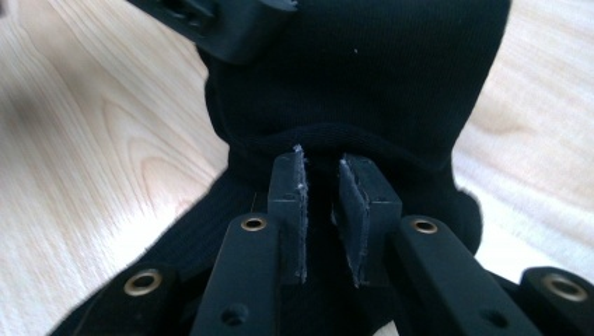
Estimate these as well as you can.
What distance is the bunched sock @ (364, 84) from the camera at? -> About 81 mm.
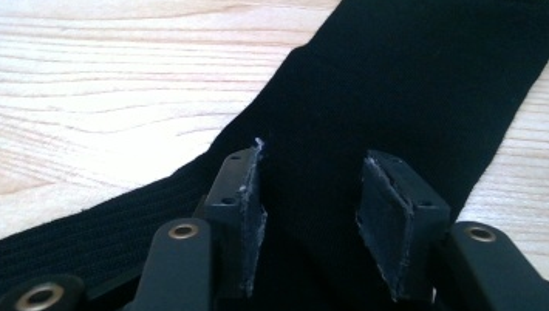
What distance is the black sock @ (422, 82) from the camera at? -> About 129 mm.
